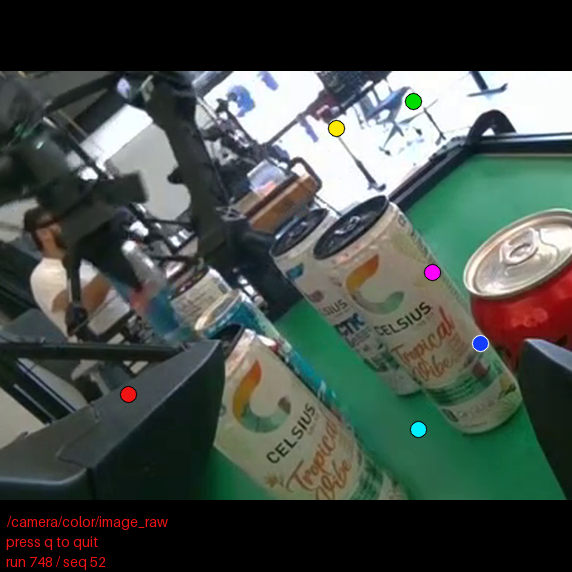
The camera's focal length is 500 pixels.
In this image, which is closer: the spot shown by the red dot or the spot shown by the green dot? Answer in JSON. {"answer": "spot shown by the red dot"}
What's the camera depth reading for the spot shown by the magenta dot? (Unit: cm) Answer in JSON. {"answer_cm": 29}
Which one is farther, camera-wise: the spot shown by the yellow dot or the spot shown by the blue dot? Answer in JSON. {"answer": "spot shown by the yellow dot"}
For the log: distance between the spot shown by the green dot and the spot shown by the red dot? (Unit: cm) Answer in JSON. {"answer_cm": 369}
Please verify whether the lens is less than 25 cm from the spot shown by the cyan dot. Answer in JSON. {"answer": false}
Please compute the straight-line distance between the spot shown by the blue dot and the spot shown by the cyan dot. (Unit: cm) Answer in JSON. {"answer_cm": 10}
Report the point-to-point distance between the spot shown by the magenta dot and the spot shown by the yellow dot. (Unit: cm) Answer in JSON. {"answer_cm": 336}
